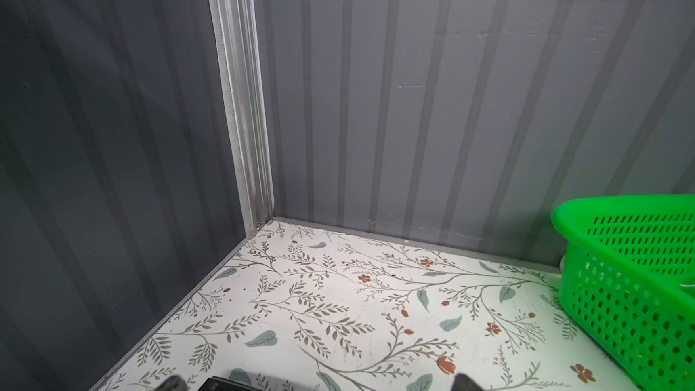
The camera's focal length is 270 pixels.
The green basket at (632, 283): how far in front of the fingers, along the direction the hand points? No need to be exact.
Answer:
approx. 11 cm
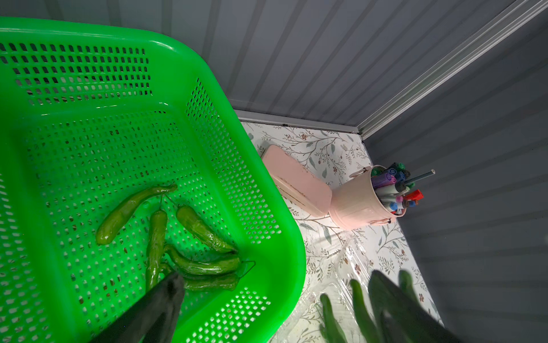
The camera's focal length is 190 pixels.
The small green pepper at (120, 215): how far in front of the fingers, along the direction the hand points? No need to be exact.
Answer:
approx. 12 cm
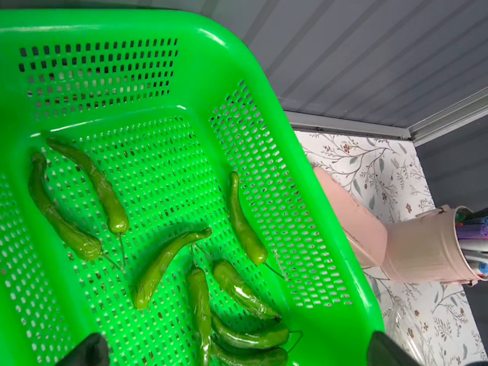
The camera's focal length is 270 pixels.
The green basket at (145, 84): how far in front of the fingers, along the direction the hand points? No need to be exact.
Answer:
approx. 23 cm
